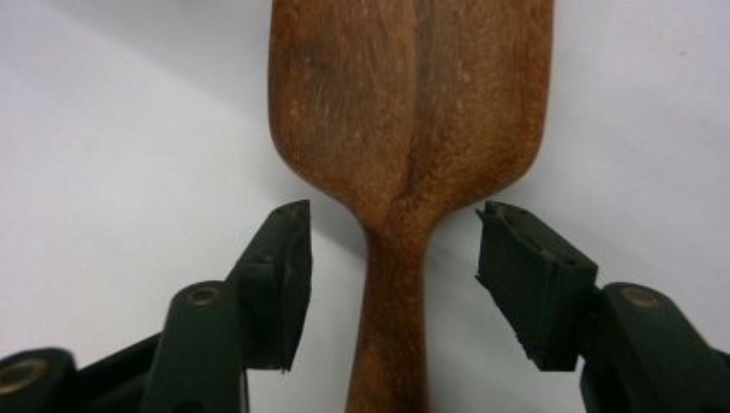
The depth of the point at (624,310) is 2.4 inches.
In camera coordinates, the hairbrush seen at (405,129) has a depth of 3.3 inches.
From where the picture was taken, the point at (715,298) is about 4.9 inches away.
